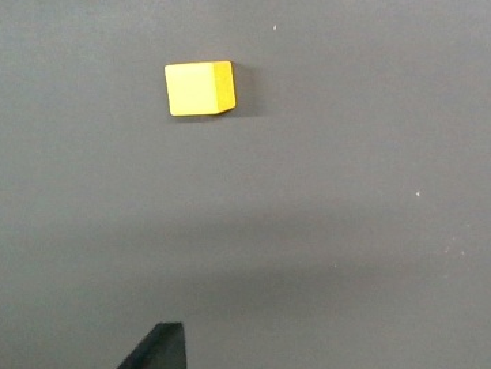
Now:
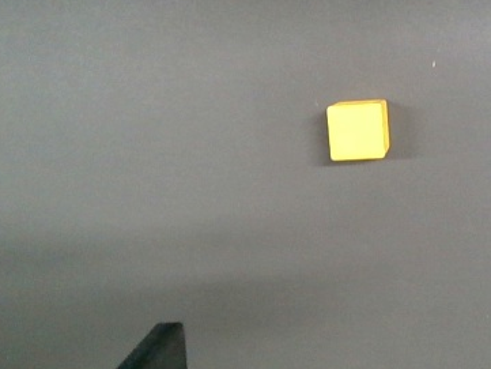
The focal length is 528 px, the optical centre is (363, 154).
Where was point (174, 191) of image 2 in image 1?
[40, 144]
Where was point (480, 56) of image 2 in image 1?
[319, 20]
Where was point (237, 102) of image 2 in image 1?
[94, 61]
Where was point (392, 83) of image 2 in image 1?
[236, 45]
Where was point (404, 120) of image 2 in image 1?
[249, 80]
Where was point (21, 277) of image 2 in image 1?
out of view
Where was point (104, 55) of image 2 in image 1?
out of view
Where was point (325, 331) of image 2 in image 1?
[184, 277]
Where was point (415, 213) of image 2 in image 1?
[263, 167]
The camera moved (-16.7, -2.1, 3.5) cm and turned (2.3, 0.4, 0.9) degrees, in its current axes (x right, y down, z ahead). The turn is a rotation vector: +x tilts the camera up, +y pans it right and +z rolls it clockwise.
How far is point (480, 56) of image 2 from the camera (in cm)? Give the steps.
Match in image 1: (319, 20)
Lens distortion: small
With the camera's turn undone = (319, 20) rotated by (-2.3, -0.4, -0.9) degrees = (314, 43)
Shift in x = 314 - 480 = -166 px
Pixels from centre = 314 - 363 = -49 px
Depth = (focal length × move right - pixels from centre × move ahead) / shift = (528 × (-16.7) - (-49) × 3.5) / (-166) = (-8817.6 - (-171.5)) / (-166) = -8646.1 / (-166) = 52.1 cm
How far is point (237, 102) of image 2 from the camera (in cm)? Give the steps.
Match in image 1: (94, 61)
Lens distortion: small
With the camera's turn undone = (94, 61) rotated by (-2.3, -0.4, -0.9) degrees = (90, 87)
Shift in x = 90 - 237 = -147 px
Pixels from centre = 90 - 363 = -273 px
Depth = (focal length × move right - pixels from centre × move ahead) / shift = (528 × (-16.7) - (-273) × 3.5) / (-147) = (-8817.6 - (-955.5)) / (-147) = -7862.1 / (-147) = 53.5 cm
